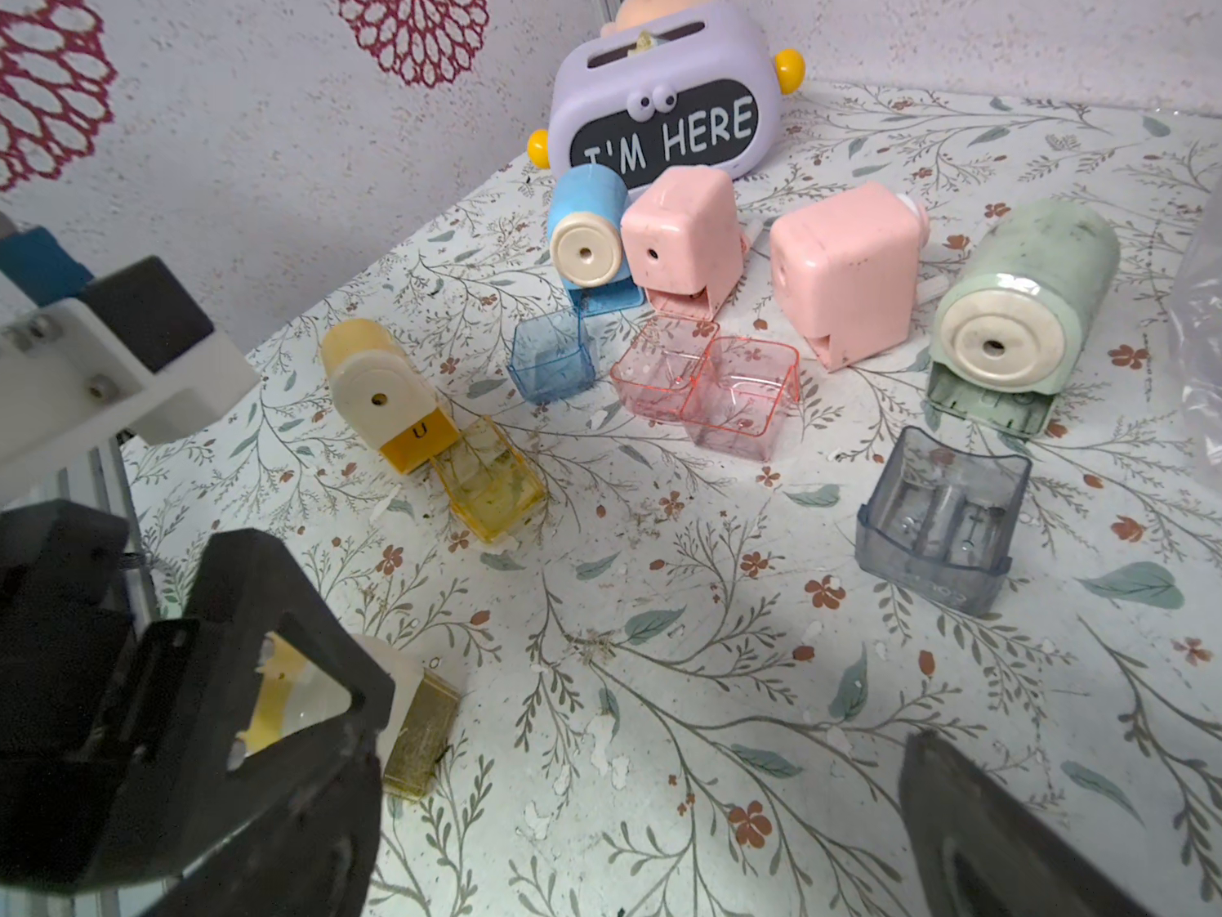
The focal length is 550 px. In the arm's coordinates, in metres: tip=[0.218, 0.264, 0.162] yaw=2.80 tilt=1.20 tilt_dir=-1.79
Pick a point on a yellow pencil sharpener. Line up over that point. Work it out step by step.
Yellow pencil sharpener: pixel (383, 397)
Going straight down, the gripper lands at: (761, 882)
Gap right in the image ≈ -0.190 m
Gap up in the image ≈ 0.219 m
Image right, in the arm's axes = (cos(yaw), sin(yaw)) = (cos(2.80), sin(2.80)) = (-0.942, 0.335)
Image up, in the arm's axes = (-sin(yaw), cos(yaw)) = (-0.335, -0.942)
Move = gap right × image right + gap up × image up = -0.190 × (-0.942, 0.335) + 0.219 × (-0.335, -0.942) = (0.106, -0.270) m
Goal = tip + move = (0.218, 0.264) + (0.106, -0.270) = (0.324, -0.006) m
Length of the move = √(0.106² + (-0.270)²) = 0.290 m
Lined up already (within 0.02 m)? 0.290 ≥ 0.02, so no
